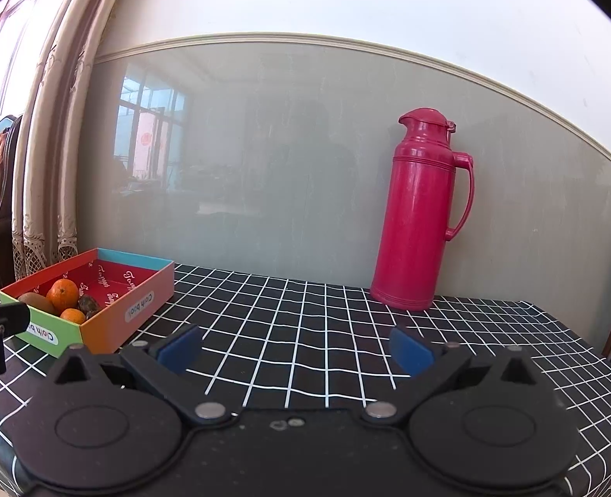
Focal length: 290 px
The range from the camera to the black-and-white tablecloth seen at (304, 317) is 441 millimeters.
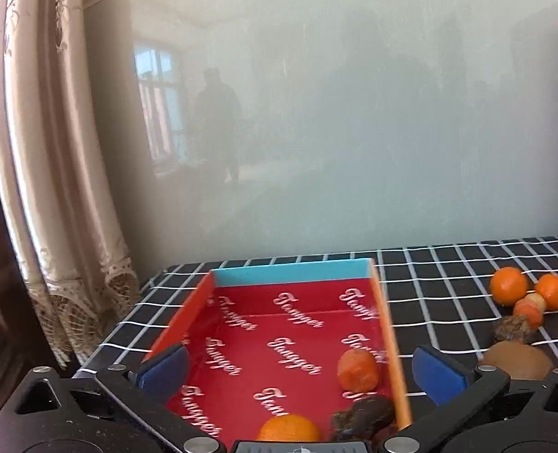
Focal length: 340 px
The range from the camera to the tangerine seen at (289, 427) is 171 millimeters.
